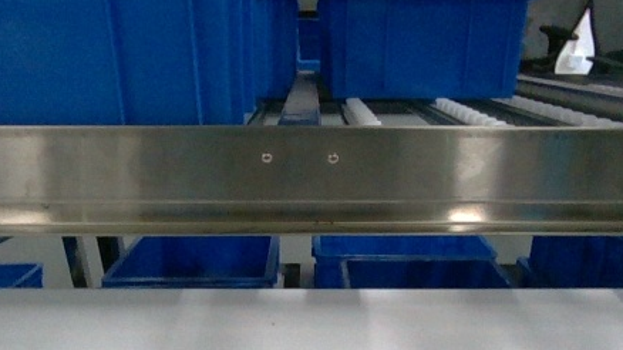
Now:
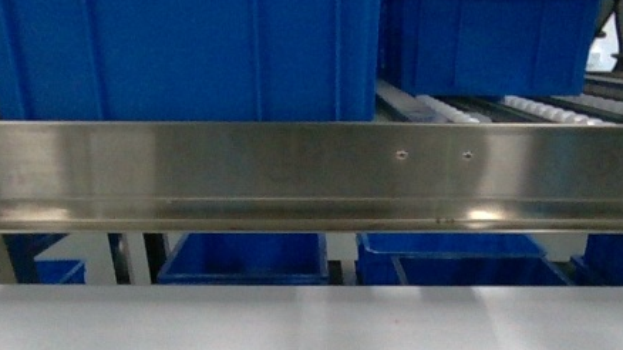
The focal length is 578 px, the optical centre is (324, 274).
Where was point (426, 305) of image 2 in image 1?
[311, 307]
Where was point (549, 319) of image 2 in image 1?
[432, 321]
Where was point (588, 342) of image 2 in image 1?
[464, 344]
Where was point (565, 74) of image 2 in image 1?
[496, 77]
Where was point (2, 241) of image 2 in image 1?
out of view
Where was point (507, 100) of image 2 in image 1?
[437, 103]
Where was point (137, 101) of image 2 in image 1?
[3, 105]
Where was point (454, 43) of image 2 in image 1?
[383, 46]
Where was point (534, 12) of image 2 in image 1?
[461, 15]
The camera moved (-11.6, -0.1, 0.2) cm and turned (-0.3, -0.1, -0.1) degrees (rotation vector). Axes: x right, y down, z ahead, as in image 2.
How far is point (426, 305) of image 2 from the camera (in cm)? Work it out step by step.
In image 1: (311, 307)
Lens distortion: small
Corrected for the turn = (311, 307) rotated by (0.3, 0.1, 0.1) degrees = (312, 304)
Parallax in x = 312 − 426 = -114 px
Pixels from centre = 312 − 324 = -12 px
Depth = (focal length × move right − pixels from centre × move ahead) / parallax = (578 × (-11.6) − (-12) × 0.2) / (-114) = (-6704.8 − (-2.4)) / (-114) = -6702.4 / (-114) = 58.8 cm
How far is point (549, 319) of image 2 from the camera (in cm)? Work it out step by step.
In image 1: (432, 321)
Lens distortion: small
Corrected for the turn = (432, 321) rotated by (0.3, 0.1, 0.1) degrees = (433, 318)
Parallax in x = 433 − 549 = -116 px
Pixels from centre = 433 − 324 = 109 px
Depth = (focal length × move right − pixels from centre × move ahead) / parallax = (578 × (-11.6) − 109 × 0.2) / (-116) = (-6704.8 − 21.8) / (-116) = -6726.6 / (-116) = 58.0 cm
